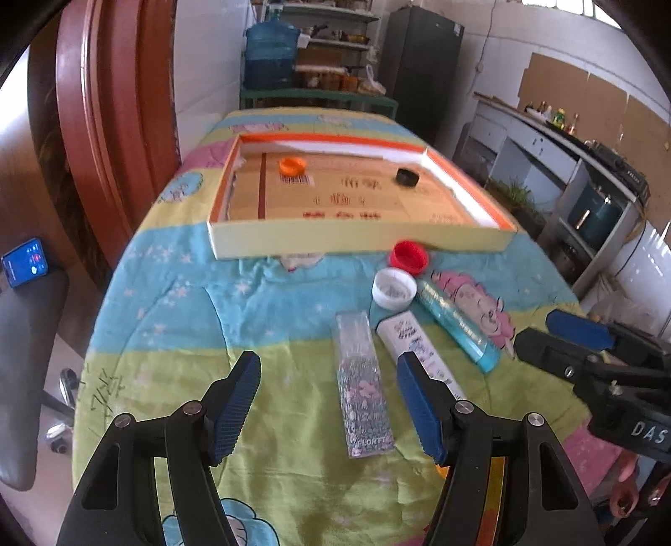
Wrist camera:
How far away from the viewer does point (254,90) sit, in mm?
940 mm
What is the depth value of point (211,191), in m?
0.249 m
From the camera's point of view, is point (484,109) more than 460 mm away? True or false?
true
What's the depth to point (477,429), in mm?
60 mm
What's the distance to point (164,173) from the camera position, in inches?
10.5 in
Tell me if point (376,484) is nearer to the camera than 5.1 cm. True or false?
false
